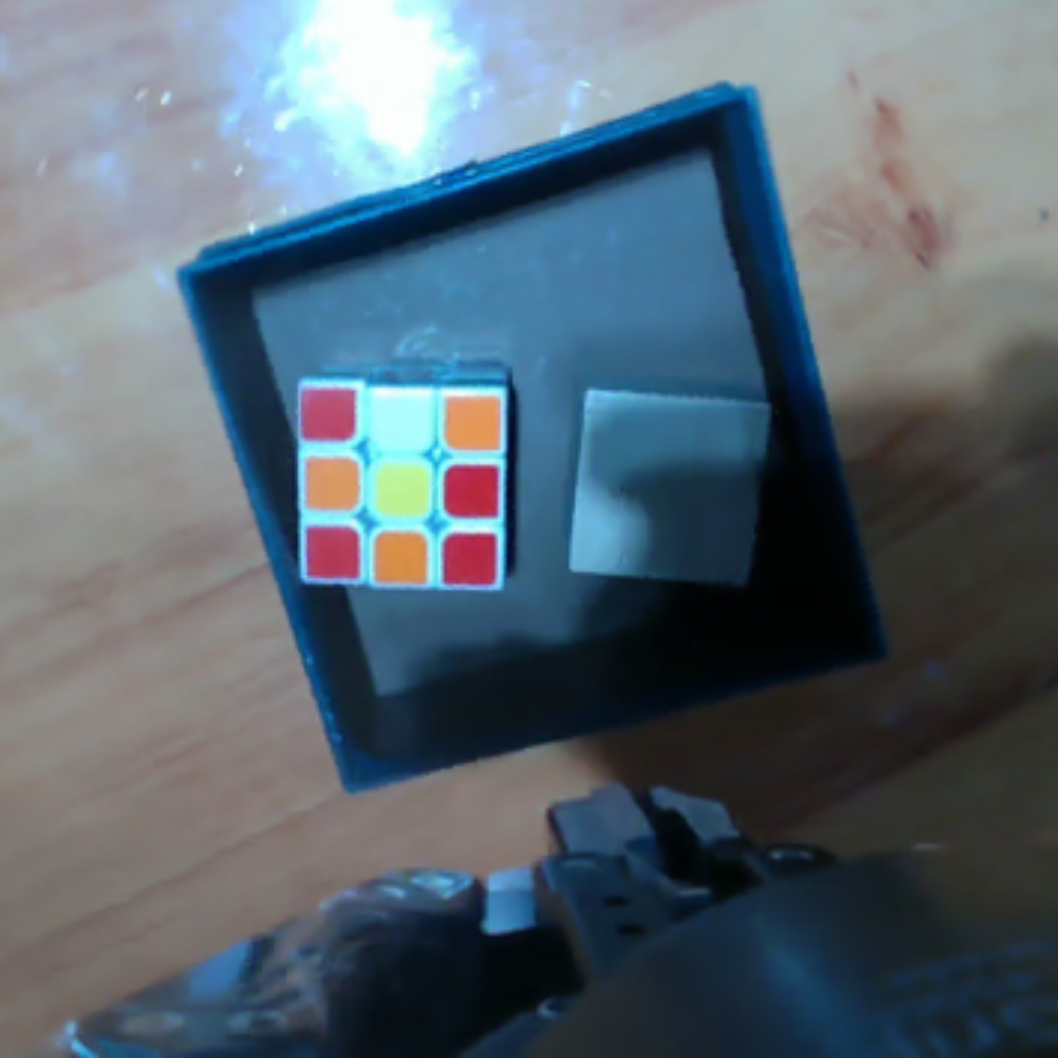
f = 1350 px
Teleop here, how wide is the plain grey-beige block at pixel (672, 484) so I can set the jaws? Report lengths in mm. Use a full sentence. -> The span of the plain grey-beige block at pixel (672, 484) from edge to edge is 49 mm.
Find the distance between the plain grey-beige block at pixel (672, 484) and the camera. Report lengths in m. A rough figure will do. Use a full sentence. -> The plain grey-beige block at pixel (672, 484) sits 0.36 m from the camera.
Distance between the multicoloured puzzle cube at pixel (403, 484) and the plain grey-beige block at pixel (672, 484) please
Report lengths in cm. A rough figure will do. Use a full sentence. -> The straight-line distance between the multicoloured puzzle cube at pixel (403, 484) and the plain grey-beige block at pixel (672, 484) is 7 cm.
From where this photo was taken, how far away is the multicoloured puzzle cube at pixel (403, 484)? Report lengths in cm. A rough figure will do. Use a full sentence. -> Looking through the camera, the multicoloured puzzle cube at pixel (403, 484) is about 36 cm away.
